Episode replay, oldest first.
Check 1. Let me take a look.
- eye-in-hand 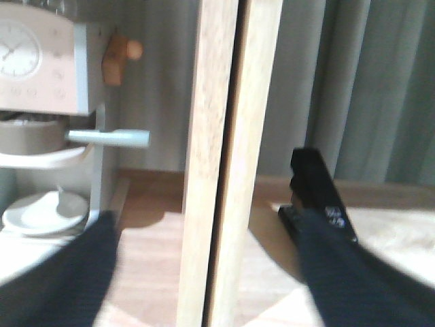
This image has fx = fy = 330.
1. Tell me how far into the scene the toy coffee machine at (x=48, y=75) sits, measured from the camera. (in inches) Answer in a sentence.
The toy coffee machine at (x=48, y=75) lies at roughly 10.4 in from the camera.
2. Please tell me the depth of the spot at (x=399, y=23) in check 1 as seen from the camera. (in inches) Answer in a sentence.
Relative to the camera, the spot at (x=399, y=23) in check 1 sits at a depth of 22.2 in.
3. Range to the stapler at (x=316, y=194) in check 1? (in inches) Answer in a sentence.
The camera sees the stapler at (x=316, y=194) in check 1 at a depth of 13.7 in.
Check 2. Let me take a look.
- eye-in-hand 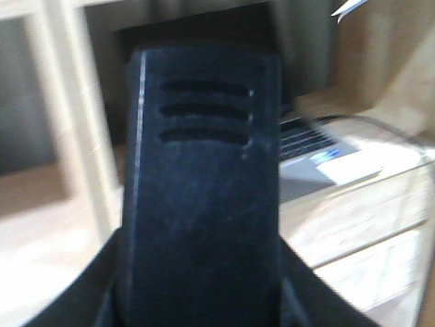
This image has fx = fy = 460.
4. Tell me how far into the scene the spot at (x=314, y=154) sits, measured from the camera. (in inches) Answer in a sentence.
The camera sees the spot at (x=314, y=154) at a depth of 30.1 in.
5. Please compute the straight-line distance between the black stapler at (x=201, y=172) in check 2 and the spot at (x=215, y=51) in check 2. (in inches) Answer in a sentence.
The distance of the black stapler at (x=201, y=172) in check 2 from the spot at (x=215, y=51) in check 2 is about 1.1 in.
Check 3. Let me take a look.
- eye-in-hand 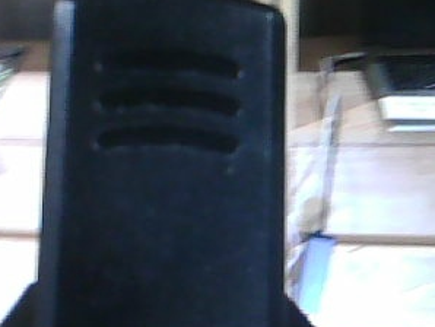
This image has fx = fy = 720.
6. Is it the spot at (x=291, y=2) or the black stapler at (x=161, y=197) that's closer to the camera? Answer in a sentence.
Comparing the spot at (x=291, y=2) and the black stapler at (x=161, y=197), the smaller distance from the camera belongs to the black stapler at (x=161, y=197).
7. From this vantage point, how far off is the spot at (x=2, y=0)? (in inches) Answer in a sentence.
The spot at (x=2, y=0) appears at a camera distance of 45.7 in.
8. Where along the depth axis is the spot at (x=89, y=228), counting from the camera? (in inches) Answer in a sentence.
The camera sees the spot at (x=89, y=228) at a depth of 3.8 in.
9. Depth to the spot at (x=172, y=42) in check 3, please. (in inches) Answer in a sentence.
Looking through the camera, the spot at (x=172, y=42) in check 3 is about 4.1 in away.
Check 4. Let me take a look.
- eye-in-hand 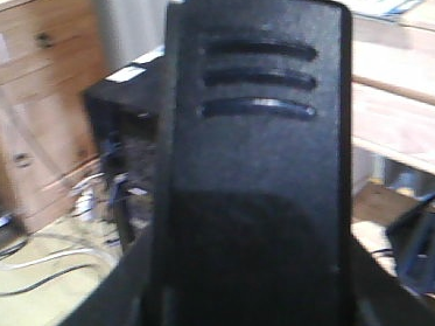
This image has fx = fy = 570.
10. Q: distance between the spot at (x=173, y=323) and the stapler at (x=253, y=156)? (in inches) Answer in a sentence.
Between the spot at (x=173, y=323) and the stapler at (x=253, y=156), the distance is 1.2 in.
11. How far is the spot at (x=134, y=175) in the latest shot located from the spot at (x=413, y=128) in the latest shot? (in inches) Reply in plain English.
Straight-line distance, the spot at (x=134, y=175) in the latest shot to the spot at (x=413, y=128) in the latest shot: 25.6 in.
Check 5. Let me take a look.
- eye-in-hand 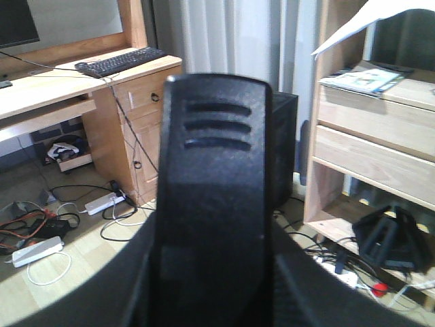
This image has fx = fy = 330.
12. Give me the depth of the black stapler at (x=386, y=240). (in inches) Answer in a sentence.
The estimated depth of the black stapler at (x=386, y=240) from the camera is 48.4 in.
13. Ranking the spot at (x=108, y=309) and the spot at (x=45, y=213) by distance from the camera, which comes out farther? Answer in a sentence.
Comparing the spot at (x=108, y=309) with the spot at (x=45, y=213), the object at greater depth is the spot at (x=45, y=213).
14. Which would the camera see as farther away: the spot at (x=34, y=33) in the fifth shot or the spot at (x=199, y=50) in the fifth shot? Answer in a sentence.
Between the spot at (x=199, y=50) in the fifth shot and the spot at (x=34, y=33) in the fifth shot, the one that lies farther from the camera is the spot at (x=199, y=50) in the fifth shot.
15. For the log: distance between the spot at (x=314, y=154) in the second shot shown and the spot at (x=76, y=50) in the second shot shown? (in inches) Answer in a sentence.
The straight-line distance between the spot at (x=314, y=154) in the second shot shown and the spot at (x=76, y=50) in the second shot shown is 17.8 in.
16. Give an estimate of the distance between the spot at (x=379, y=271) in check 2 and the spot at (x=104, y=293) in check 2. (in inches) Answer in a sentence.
From the spot at (x=379, y=271) in check 2 to the spot at (x=104, y=293) in check 2 it is 34.7 in.
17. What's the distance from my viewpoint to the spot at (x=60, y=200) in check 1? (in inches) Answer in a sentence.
The camera sees the spot at (x=60, y=200) in check 1 at a depth of 16.2 in.
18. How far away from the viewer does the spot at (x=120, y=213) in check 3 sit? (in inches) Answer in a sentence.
The z-distance from the camera to the spot at (x=120, y=213) in check 3 is 3.9 in.
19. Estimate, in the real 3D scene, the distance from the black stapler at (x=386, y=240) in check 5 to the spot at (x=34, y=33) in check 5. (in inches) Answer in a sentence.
The direct distance between the black stapler at (x=386, y=240) in check 5 and the spot at (x=34, y=33) in check 5 works out to 66.0 in.
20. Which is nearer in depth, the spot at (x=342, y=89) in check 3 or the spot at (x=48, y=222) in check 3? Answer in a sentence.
The nearer to the camera, of the spot at (x=342, y=89) in check 3 and the spot at (x=48, y=222) in check 3, is the spot at (x=48, y=222) in check 3.
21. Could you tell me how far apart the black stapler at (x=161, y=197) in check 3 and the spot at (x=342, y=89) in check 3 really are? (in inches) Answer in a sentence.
In the real scene, the black stapler at (x=161, y=197) in check 3 and the spot at (x=342, y=89) in check 3 are separated by 33.2 in, point to point.
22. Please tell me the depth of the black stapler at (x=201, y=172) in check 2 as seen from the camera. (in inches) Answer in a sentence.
Looking through the camera, the black stapler at (x=201, y=172) in check 2 is about 3.8 in away.
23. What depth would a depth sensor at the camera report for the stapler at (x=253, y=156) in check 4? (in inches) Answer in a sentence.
The stapler at (x=253, y=156) in check 4 appears at a camera distance of 4.0 in.
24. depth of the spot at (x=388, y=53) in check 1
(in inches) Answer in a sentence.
From where the picture was taken, the spot at (x=388, y=53) in check 1 is about 22.8 in away.
